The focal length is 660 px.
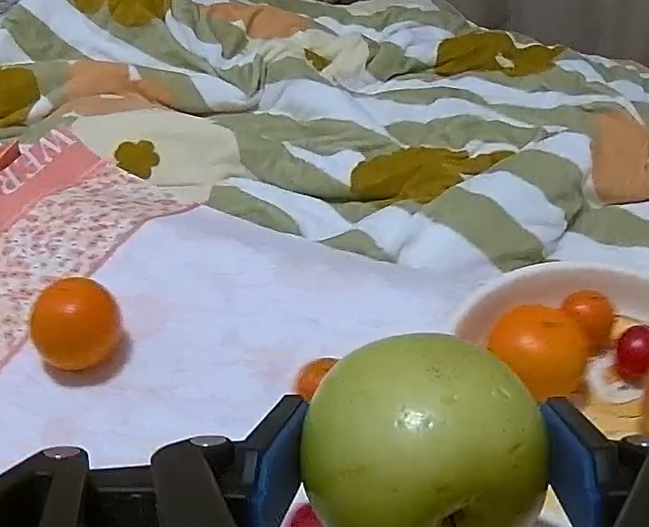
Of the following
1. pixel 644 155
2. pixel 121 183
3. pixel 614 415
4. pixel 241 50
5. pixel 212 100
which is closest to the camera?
pixel 614 415

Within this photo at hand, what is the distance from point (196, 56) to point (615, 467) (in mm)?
1121

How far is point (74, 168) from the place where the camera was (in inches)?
23.34

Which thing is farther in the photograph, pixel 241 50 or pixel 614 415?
pixel 241 50

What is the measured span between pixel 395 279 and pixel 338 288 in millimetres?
41

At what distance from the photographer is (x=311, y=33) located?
1.20m

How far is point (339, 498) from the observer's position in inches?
4.48

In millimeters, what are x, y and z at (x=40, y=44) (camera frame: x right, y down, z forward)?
(-557, -410, 1161)

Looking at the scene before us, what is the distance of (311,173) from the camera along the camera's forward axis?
0.88 m

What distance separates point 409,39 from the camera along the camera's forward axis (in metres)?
1.18

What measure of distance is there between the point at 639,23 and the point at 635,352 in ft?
3.86

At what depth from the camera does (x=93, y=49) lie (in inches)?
45.14

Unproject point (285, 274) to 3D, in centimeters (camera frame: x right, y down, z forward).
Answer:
(-2.7, 0.8, 46.2)

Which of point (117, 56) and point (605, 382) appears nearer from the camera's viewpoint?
point (605, 382)

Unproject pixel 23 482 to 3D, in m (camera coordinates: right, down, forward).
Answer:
(-0.045, 0.031, 0.087)

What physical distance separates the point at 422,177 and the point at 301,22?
1.761 feet

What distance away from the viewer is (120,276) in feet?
1.52

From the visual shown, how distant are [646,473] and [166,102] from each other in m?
1.06

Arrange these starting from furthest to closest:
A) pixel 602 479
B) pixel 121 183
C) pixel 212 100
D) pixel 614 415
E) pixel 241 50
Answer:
pixel 241 50, pixel 212 100, pixel 121 183, pixel 614 415, pixel 602 479

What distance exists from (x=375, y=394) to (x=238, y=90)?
1013mm

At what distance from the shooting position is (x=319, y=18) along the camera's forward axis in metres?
1.28

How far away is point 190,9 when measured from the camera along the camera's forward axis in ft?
3.78

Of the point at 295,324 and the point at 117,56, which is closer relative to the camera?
the point at 295,324
